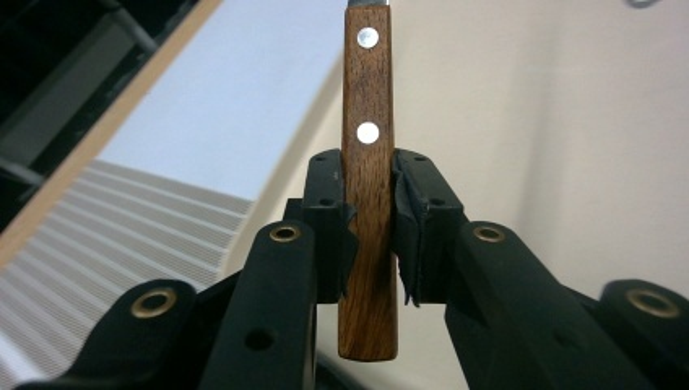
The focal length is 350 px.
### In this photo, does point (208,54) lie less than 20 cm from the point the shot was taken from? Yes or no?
No.

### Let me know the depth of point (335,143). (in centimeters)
23.9 cm.

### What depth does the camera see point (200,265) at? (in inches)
9.1 in.

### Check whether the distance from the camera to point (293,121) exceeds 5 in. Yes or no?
Yes.

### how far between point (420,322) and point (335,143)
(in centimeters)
12.8 cm.

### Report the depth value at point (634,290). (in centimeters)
6.3 cm.

